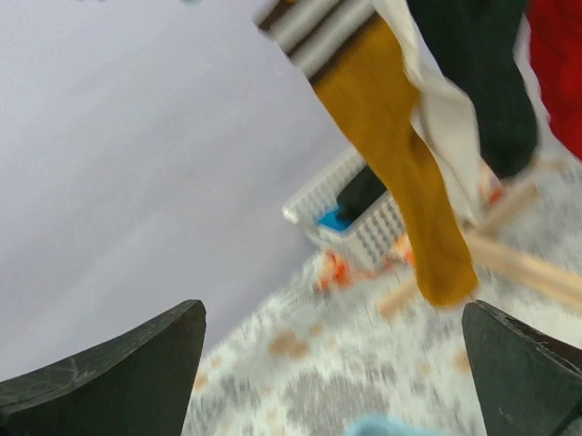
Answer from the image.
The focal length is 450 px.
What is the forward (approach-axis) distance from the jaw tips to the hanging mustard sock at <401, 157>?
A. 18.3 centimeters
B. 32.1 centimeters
A.
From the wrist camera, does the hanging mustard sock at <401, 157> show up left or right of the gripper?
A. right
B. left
A.
